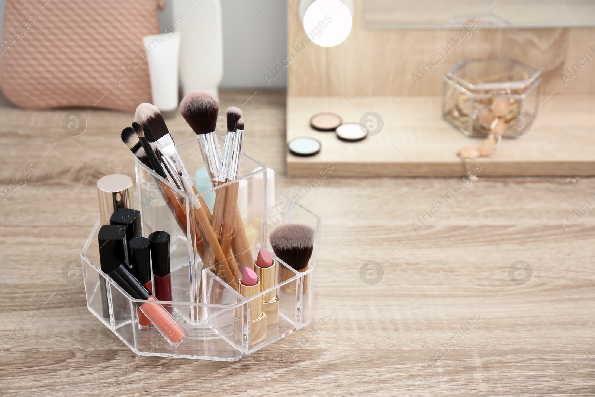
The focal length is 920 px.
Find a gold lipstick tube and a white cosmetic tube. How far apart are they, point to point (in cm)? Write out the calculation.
Gold lipstick tube: pixel (254, 315), depth ≈ 84.8 cm
White cosmetic tube: pixel (163, 68), depth ≈ 123.7 cm
Gap in the image plane ≈ 31.6 cm
Depth gap = 123.7 - 84.8 = 38.9 cm
Straight-line distance = √(gap in the image plane² + depth gap²) = √(31.6² + 38.9²) = 50.1 cm
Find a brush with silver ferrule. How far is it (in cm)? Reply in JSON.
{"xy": [199, 205], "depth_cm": 82.5}
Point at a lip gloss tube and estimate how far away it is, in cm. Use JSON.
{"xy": [141, 272], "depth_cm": 83.6}
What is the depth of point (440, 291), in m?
0.942
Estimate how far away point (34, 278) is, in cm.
94.3
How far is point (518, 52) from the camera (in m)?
1.311
